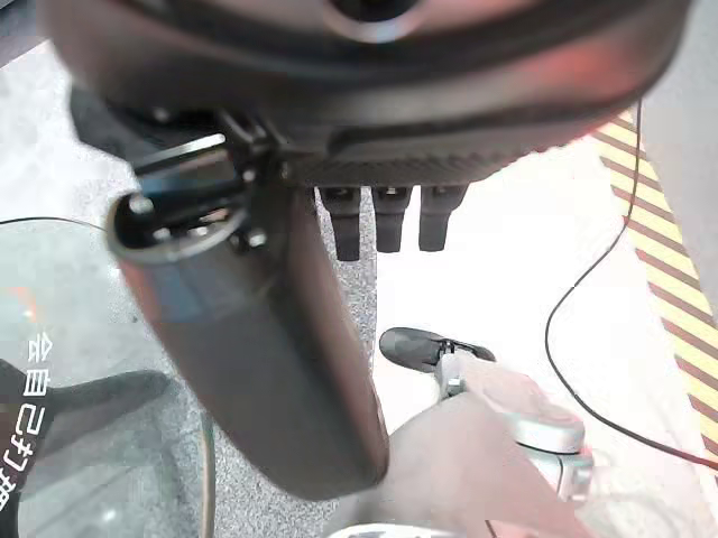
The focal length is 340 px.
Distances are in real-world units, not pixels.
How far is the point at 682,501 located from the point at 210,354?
0.80 m

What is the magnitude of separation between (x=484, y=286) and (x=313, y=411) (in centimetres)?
57.0

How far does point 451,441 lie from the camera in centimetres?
17.8

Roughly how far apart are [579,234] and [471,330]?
0.915 ft

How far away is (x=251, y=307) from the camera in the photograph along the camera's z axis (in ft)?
0.22

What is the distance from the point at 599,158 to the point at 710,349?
1.309 ft

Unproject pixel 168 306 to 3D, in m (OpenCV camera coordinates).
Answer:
(-0.034, 0.005, 0.062)

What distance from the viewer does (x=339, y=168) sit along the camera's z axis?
65 mm

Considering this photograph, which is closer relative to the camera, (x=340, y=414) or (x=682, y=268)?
(x=340, y=414)

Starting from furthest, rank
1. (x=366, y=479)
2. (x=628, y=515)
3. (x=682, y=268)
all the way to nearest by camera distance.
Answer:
(x=682, y=268) → (x=628, y=515) → (x=366, y=479)

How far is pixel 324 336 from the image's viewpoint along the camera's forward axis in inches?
3.34

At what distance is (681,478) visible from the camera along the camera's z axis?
53.6cm

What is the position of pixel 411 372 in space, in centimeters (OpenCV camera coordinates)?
(9.1, 15.8, 56.0)

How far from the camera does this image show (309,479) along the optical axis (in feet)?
0.36

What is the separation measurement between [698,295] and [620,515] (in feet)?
1.32

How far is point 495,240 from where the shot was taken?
2.048 feet

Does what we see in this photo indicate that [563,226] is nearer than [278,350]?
No

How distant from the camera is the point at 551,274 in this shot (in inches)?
24.13

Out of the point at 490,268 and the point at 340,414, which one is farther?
the point at 490,268

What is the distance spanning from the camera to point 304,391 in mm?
84

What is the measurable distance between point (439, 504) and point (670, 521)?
676 mm

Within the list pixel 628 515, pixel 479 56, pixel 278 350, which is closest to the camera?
pixel 479 56

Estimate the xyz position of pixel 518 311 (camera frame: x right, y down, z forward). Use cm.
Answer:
(28.7, 5.9, 59.7)
